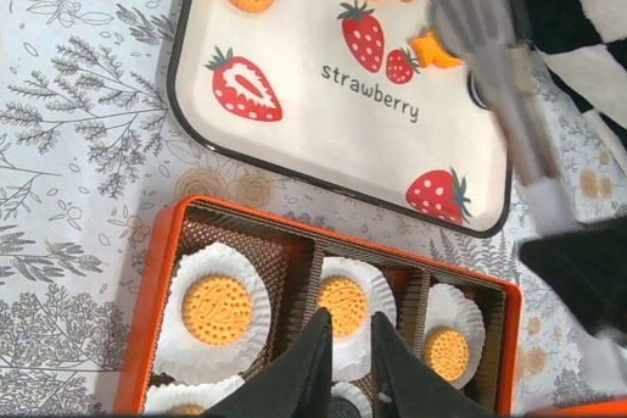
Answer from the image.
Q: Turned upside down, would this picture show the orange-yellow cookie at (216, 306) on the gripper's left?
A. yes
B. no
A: B
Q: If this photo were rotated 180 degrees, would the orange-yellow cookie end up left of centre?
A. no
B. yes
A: A
